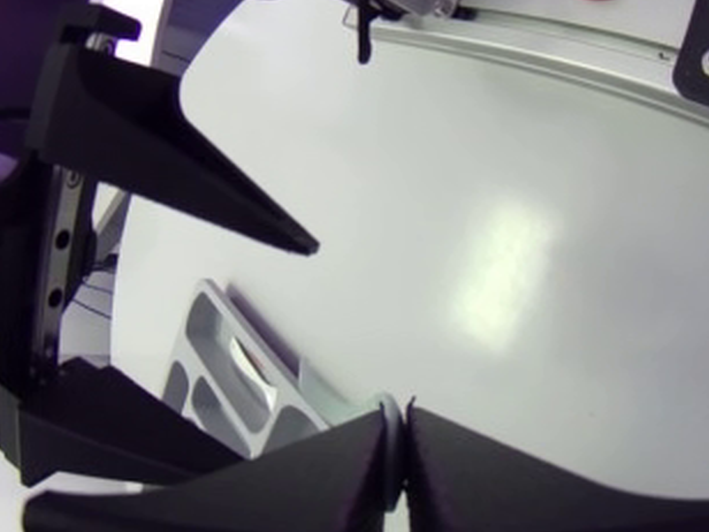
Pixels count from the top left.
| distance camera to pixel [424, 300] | 35.4 centimetres. |
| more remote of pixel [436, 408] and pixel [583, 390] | Pixel [436, 408]. |
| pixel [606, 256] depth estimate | 26.0 centimetres. |
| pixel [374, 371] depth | 38.4 centimetres. |
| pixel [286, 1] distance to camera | 54.4 centimetres. |
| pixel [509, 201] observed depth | 31.1 centimetres. |
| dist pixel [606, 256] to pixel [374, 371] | 19.4 centimetres. |
